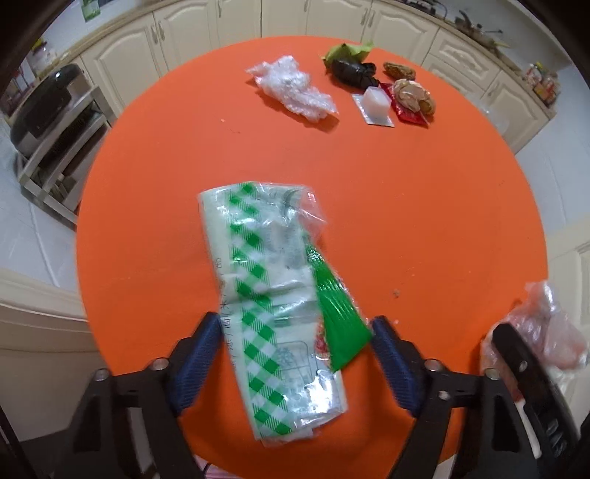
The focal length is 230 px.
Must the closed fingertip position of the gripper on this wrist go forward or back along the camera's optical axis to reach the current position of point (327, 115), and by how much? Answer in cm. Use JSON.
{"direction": "forward", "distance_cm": 3.4}

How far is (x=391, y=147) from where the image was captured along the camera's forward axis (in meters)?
0.161

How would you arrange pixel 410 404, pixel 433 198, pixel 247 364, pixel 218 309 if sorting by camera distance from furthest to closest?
pixel 433 198 > pixel 218 309 > pixel 247 364 > pixel 410 404

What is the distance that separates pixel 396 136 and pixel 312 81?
10.2 cm

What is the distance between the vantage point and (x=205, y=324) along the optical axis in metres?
0.097

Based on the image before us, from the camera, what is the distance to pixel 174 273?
119mm

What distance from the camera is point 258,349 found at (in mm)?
96

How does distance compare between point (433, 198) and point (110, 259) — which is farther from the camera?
point (433, 198)

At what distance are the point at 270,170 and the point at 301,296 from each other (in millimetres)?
86

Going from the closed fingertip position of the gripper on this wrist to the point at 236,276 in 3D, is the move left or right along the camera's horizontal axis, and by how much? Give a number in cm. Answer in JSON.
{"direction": "left", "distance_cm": 2.6}

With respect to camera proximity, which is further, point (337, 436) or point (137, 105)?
point (137, 105)

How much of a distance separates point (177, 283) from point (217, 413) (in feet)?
0.251

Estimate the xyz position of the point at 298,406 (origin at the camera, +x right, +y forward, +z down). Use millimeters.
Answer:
(1, 90, 69)

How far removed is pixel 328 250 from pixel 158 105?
8.75 inches

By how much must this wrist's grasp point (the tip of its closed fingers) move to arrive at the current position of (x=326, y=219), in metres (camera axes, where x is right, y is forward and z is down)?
(0.019, 0.005, -0.057)

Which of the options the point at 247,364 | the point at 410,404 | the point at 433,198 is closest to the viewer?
the point at 410,404

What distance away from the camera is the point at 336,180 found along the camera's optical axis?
5.70 inches

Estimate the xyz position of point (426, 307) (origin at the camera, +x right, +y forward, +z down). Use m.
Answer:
(0.082, 0.125, 0.032)

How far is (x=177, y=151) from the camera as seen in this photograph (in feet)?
0.476

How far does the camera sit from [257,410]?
0.088 metres

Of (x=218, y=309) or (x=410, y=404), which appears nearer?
(x=410, y=404)

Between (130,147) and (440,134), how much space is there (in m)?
0.301

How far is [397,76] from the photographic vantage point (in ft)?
0.644

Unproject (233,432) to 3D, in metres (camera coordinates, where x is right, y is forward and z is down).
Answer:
(-0.034, 0.095, 0.095)

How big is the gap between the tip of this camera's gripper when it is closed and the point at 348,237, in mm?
57

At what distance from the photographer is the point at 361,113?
0.559ft

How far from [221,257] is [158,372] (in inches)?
2.29
